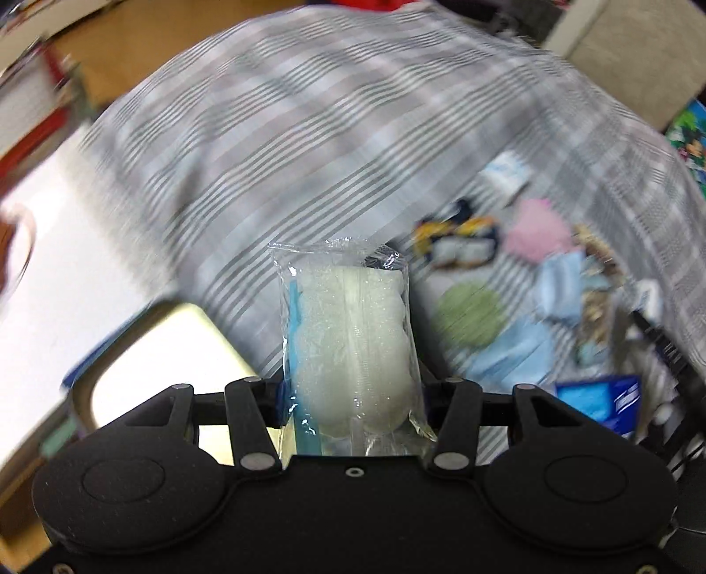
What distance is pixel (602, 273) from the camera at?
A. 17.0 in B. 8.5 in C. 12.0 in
C
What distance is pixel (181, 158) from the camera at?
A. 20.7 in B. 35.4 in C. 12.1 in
C
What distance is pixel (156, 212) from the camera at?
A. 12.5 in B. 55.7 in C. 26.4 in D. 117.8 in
A
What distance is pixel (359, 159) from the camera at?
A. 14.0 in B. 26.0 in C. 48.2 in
A
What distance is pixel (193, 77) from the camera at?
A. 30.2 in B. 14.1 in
B
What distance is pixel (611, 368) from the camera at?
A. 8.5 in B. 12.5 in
B
